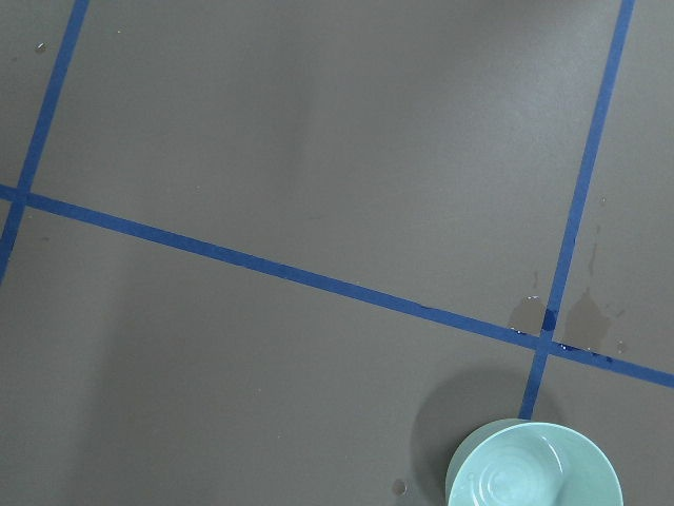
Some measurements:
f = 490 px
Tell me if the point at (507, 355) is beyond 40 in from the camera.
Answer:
no
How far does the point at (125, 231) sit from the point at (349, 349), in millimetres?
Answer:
185 mm
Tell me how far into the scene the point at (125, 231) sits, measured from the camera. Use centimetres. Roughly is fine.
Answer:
36 cm
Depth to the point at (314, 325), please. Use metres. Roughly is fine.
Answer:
0.36 m
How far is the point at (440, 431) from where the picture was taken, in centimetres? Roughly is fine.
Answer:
36 cm
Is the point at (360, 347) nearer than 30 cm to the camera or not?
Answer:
no
